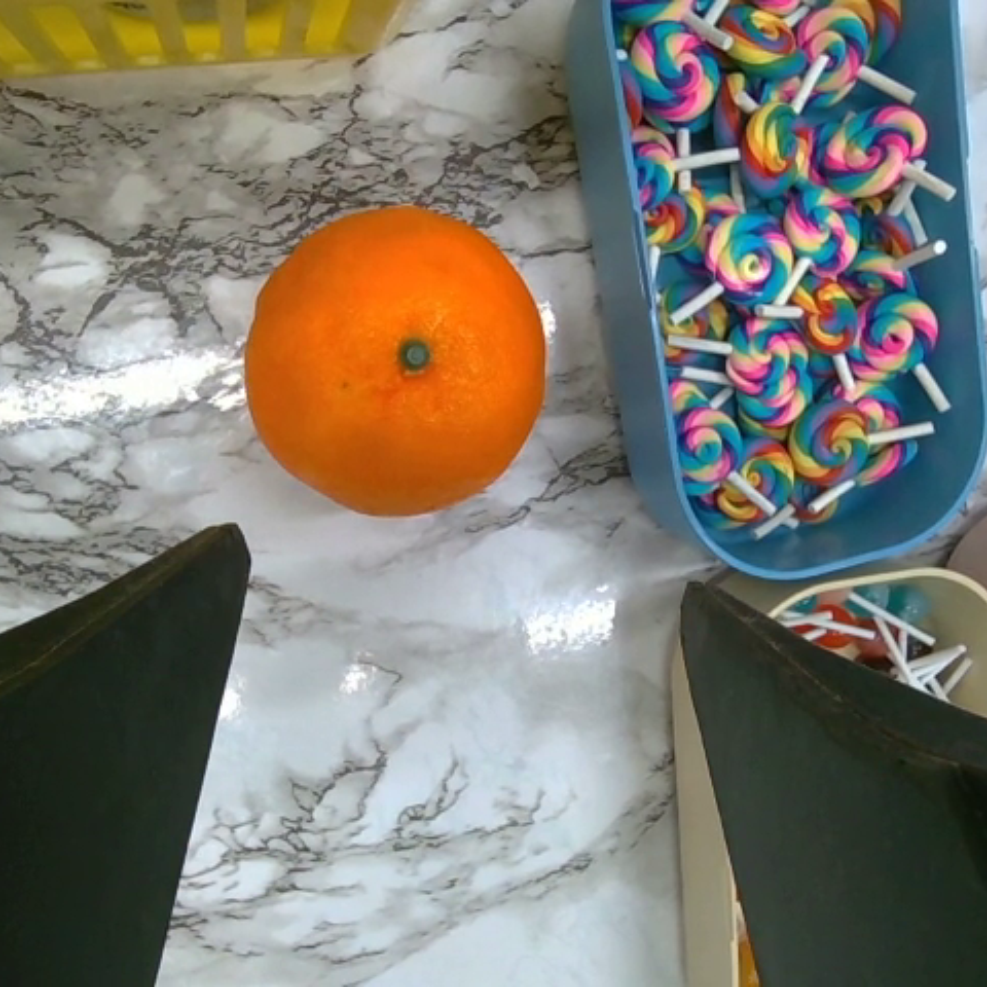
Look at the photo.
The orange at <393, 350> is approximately 70 mm in width.
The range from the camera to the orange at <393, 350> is 173 mm.
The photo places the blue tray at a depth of 251 mm.
